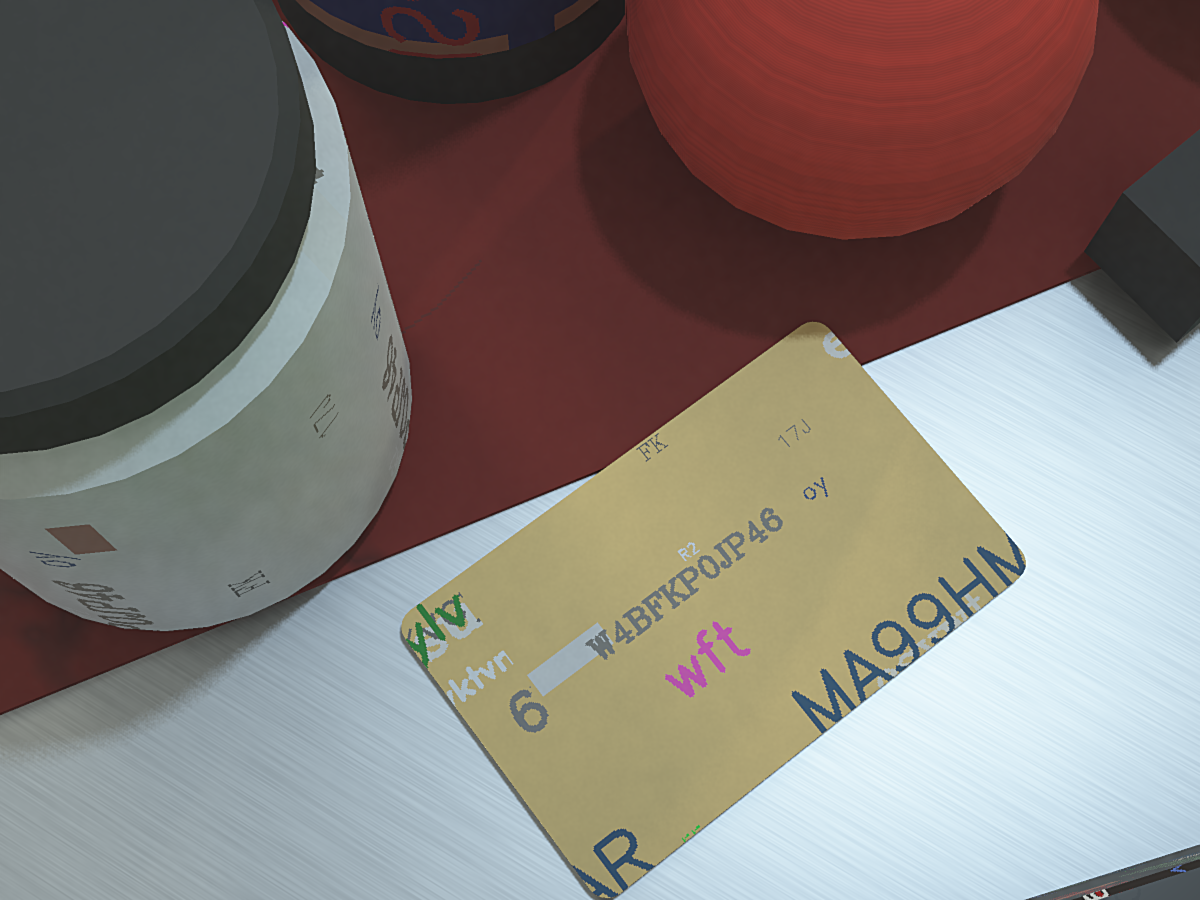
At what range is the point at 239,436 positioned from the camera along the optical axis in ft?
0.636

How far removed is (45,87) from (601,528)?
11.6 cm

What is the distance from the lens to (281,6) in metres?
0.291

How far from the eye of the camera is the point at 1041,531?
26.6 centimetres

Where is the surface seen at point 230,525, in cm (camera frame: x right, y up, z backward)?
(-4.8, -1.0, -21.5)

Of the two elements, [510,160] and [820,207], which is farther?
[510,160]

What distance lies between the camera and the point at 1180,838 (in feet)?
0.824

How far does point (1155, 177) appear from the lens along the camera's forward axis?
260 millimetres

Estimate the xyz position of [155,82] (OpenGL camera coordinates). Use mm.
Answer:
(-48, 40, -180)

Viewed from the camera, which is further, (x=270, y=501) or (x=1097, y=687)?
(x=1097, y=687)

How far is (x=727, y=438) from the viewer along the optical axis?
0.881 ft

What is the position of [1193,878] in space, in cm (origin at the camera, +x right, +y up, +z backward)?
(6.5, -4.7, -18.3)

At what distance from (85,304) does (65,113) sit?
2.3 centimetres

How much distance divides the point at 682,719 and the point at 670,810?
0.046ft

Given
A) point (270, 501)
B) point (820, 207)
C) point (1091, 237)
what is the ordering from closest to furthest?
point (270, 501), point (820, 207), point (1091, 237)

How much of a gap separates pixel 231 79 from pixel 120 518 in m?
0.055

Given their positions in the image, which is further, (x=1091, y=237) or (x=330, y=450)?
(x=1091, y=237)

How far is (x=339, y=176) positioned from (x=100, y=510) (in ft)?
0.158

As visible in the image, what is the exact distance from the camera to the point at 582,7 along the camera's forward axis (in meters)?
0.275

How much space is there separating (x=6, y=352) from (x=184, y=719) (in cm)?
10.1

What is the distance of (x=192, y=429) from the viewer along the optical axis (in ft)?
0.614

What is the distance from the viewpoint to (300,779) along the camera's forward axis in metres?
0.253

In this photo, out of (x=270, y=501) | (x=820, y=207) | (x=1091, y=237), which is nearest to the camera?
(x=270, y=501)
